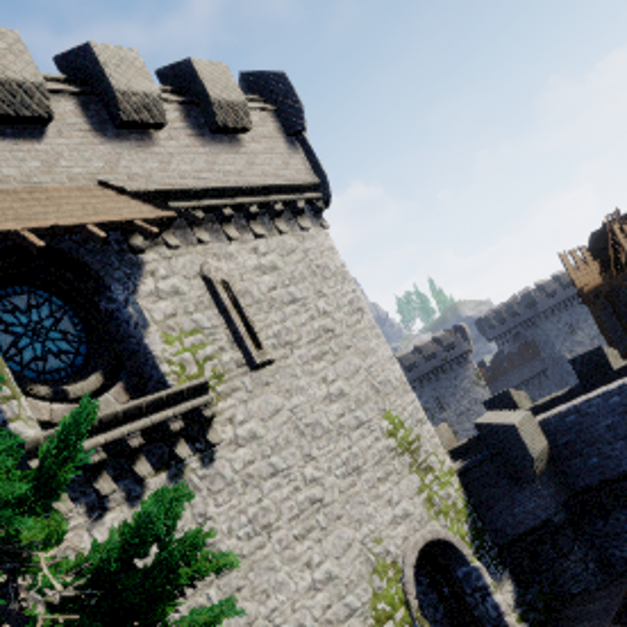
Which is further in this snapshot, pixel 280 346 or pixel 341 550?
pixel 280 346

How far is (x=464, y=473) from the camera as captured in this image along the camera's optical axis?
68.3 ft

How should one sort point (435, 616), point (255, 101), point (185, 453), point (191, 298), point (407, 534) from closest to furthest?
point (185, 453), point (191, 298), point (407, 534), point (435, 616), point (255, 101)

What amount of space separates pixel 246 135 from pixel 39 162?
6.68m

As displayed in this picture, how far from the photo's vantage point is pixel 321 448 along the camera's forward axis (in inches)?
677

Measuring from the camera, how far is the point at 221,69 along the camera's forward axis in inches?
794

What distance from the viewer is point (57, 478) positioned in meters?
7.69

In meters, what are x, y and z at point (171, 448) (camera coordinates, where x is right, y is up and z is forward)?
(-2.69, -2.69, 14.13)

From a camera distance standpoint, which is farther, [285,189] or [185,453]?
[285,189]

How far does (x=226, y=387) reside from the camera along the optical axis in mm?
16083

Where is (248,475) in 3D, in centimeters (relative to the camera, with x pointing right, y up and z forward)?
(-133, -351, 1527)

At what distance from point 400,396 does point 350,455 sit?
3.30 m

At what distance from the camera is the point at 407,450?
19452 mm

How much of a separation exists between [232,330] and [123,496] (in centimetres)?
510

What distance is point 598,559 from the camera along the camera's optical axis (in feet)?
73.4

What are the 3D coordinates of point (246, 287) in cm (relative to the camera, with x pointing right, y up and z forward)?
(-155, 51, 1815)

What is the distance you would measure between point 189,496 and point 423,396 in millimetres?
65345

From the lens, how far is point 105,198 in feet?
50.5

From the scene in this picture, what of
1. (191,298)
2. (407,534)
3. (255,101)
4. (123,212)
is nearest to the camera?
(123,212)

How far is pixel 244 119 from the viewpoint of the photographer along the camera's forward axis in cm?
2015

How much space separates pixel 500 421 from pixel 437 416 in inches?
2040

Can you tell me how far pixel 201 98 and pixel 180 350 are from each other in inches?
281

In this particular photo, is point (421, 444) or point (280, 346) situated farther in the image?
point (421, 444)
